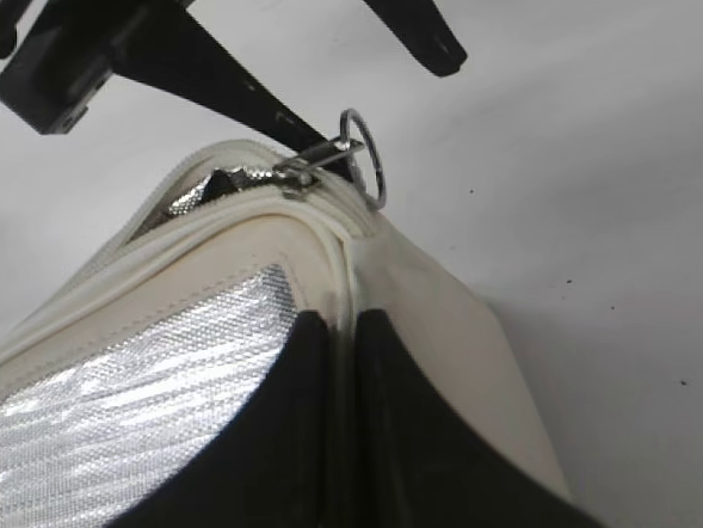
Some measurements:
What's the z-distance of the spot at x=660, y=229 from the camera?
approximately 26.6 cm
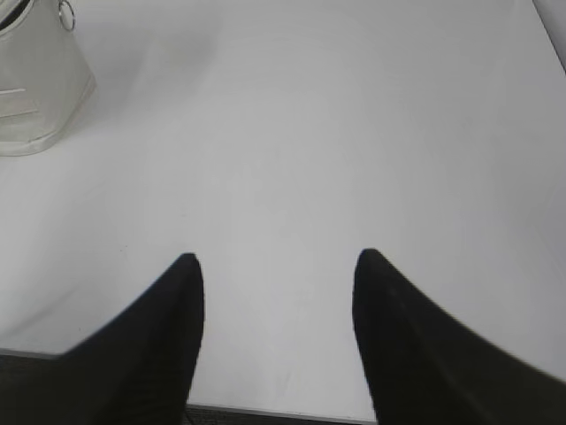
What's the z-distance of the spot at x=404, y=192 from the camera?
approximately 38.5 cm
